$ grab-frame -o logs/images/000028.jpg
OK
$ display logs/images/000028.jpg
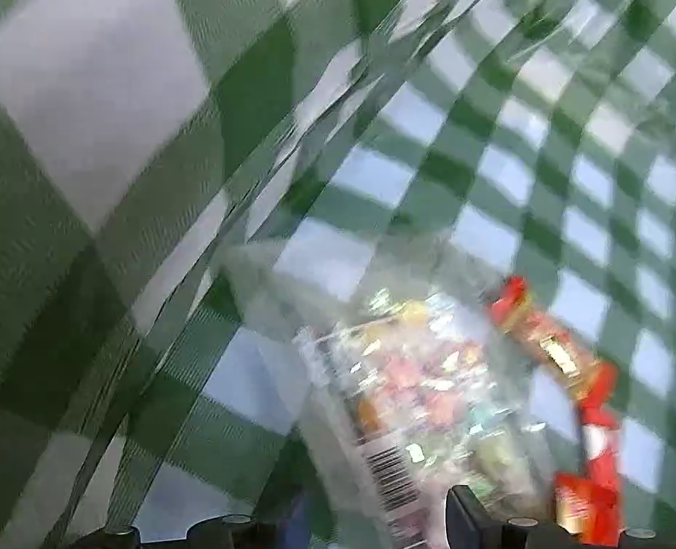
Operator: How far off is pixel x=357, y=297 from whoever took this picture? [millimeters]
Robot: The camera is separated from pixel x=357, y=297 by 217 mm.
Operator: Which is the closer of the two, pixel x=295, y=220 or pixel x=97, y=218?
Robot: In this photo, of pixel x=295, y=220 and pixel x=97, y=218, the one closer to the camera is pixel x=97, y=218.
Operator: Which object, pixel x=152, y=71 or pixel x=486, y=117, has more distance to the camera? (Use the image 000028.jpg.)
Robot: Of pixel x=152, y=71 and pixel x=486, y=117, the one with the larger depth is pixel x=486, y=117.
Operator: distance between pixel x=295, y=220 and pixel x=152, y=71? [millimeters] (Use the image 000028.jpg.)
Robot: The actual distance between pixel x=295, y=220 and pixel x=152, y=71 is close to 160 mm.
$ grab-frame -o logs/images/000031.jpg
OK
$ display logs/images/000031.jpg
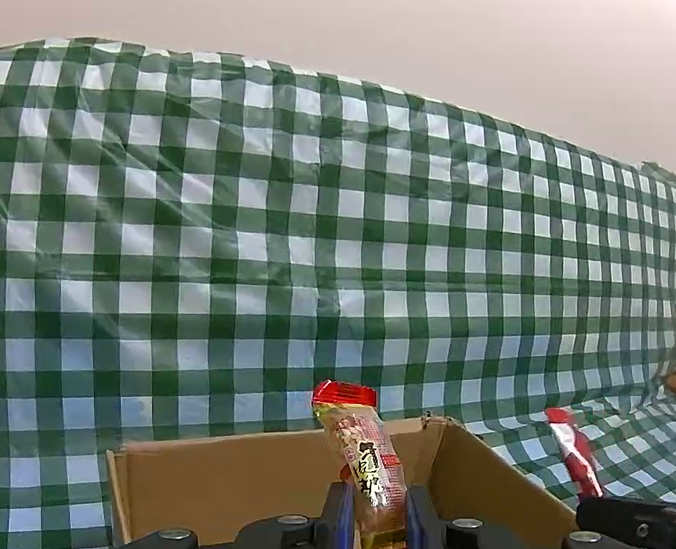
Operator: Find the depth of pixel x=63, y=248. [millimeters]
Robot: The image puts pixel x=63, y=248 at a depth of 498 mm.
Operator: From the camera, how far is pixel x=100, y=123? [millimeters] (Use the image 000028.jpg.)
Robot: Pixel x=100, y=123 sits 67 mm from the camera.
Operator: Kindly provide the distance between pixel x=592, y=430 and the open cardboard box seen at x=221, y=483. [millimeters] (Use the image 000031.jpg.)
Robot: distance from pixel x=592, y=430 to the open cardboard box seen at x=221, y=483 is roughly 596 mm
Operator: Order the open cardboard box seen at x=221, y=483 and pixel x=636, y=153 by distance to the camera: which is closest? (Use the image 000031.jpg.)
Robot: The open cardboard box seen at x=221, y=483 and pixel x=636, y=153 differ in depth, and the closer of them is the open cardboard box seen at x=221, y=483.
